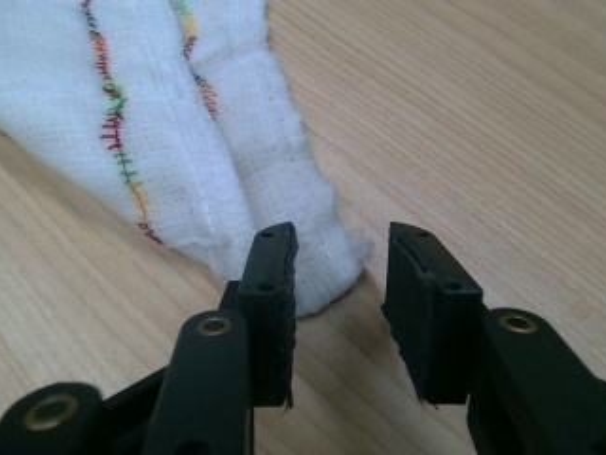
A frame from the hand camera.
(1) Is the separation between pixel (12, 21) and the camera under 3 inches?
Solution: no
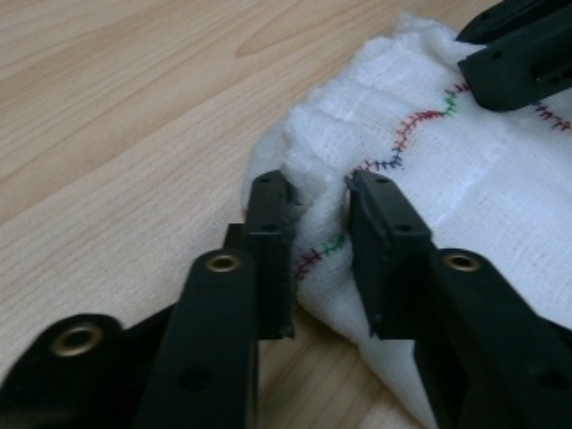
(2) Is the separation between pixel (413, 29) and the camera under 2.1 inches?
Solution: no
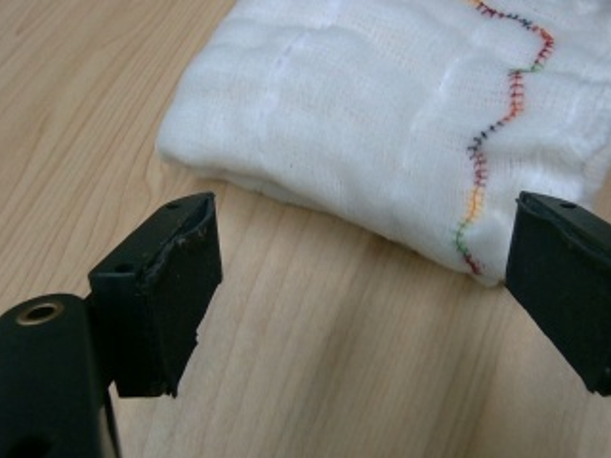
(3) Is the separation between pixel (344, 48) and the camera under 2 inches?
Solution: no
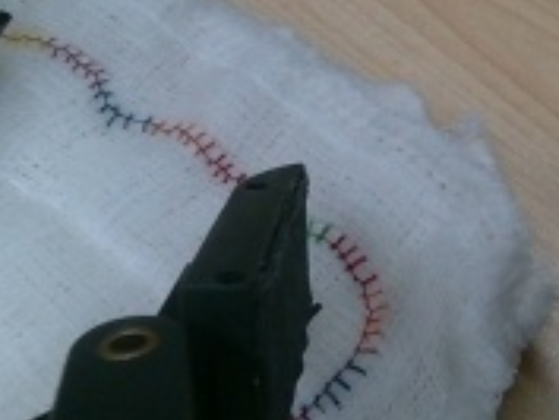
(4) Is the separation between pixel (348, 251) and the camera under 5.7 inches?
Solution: yes
